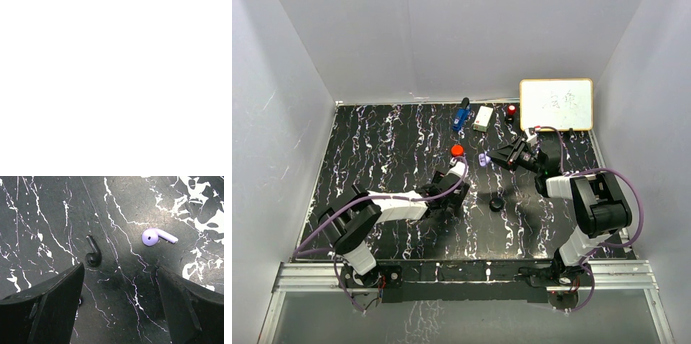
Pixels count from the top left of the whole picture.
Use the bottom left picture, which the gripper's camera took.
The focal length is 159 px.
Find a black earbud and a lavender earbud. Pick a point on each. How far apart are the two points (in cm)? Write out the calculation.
Black earbud: pixel (93, 254), depth ≈ 15.7 cm
Lavender earbud: pixel (155, 236), depth ≈ 14.6 cm
Difference in the image plane ≈ 6.1 cm
Depth difference = 15.7 - 14.6 = 1.1 cm
Distance = √(difference in the image plane² + depth difference²) = √(6.1² + 1.1²) = 6.2 cm
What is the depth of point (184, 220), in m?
0.15
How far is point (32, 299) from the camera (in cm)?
6.8
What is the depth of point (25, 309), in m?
0.06
